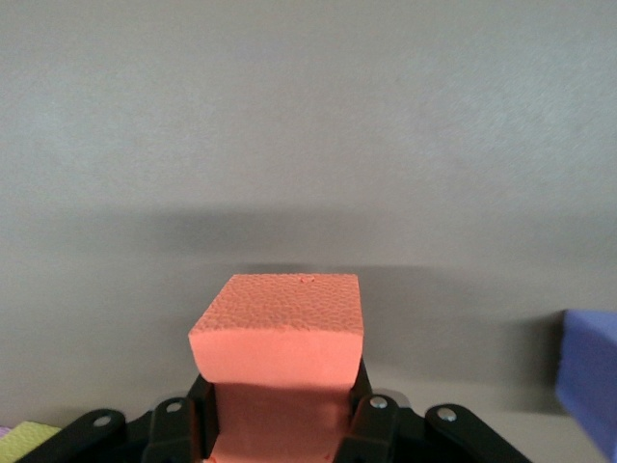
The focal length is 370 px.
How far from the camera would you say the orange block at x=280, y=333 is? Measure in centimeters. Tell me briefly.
The orange block at x=280, y=333 appears at a camera distance of 11.6 cm.
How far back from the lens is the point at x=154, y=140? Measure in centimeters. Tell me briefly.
The depth of the point at x=154, y=140 is 24.8 cm.
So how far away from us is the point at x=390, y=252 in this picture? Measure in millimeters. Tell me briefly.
In camera coordinates, the point at x=390, y=252 has a depth of 235 mm.
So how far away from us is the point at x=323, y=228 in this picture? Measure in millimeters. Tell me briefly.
Along the camera's viewing axis, the point at x=323, y=228 is 239 mm out.
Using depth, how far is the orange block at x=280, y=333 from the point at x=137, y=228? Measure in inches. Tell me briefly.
The 3D distance between the orange block at x=280, y=333 and the point at x=137, y=228 comes to 7.3 in.
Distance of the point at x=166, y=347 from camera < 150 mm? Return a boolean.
false
